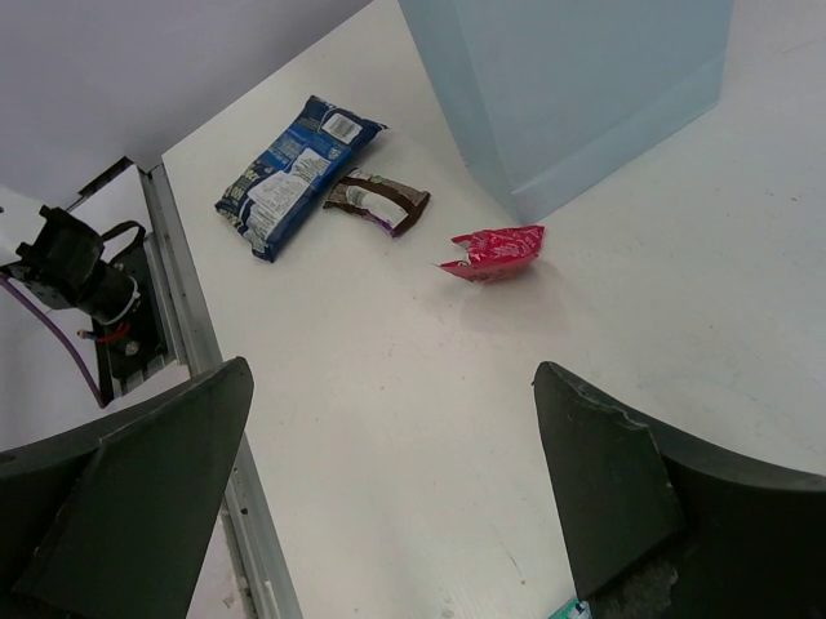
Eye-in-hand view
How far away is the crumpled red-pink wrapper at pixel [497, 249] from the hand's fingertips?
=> 29.7 cm in a straight line.
